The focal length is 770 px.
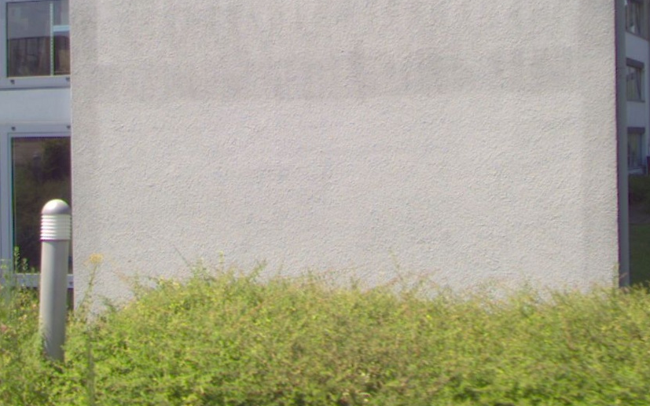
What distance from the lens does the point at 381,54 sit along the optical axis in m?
7.90

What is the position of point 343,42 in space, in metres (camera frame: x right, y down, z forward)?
(0.18, -1.60, 7.94)

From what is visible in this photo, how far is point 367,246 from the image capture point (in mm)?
8070

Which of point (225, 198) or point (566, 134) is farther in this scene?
point (225, 198)

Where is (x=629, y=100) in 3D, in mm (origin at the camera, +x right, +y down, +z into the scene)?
(3041, -998, 7903)

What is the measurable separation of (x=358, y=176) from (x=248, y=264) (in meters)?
1.48

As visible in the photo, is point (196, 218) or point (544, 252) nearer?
point (544, 252)

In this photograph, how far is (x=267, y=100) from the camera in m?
8.12

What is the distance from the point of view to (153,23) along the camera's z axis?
27.1 feet

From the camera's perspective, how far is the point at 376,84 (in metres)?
7.94

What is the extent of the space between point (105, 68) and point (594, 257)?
543 centimetres

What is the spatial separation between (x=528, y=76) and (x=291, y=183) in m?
2.61

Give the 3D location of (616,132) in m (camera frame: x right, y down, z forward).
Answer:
(2.79, -0.67, 7.58)

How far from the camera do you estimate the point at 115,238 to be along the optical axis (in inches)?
335

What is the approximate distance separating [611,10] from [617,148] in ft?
4.21

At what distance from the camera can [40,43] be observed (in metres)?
9.84

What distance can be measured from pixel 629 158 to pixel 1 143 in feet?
22.6

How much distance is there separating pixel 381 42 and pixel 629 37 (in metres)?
2.50

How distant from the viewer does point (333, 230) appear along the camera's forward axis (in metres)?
8.10

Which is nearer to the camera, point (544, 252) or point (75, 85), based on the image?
point (544, 252)

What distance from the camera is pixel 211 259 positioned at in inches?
329
